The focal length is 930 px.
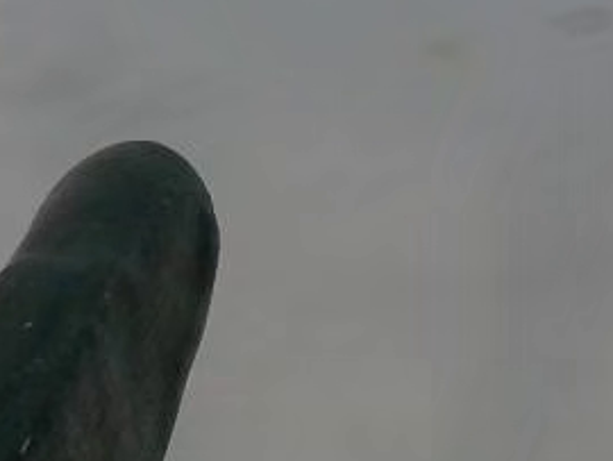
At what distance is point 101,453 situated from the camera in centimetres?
7.3

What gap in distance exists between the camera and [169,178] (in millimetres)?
98

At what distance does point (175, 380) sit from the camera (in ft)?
0.307

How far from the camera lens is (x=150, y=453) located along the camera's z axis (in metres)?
0.086

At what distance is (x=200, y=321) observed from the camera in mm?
103

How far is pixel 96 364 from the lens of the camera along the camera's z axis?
0.070m

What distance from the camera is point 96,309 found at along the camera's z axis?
0.239ft

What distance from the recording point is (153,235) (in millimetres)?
88
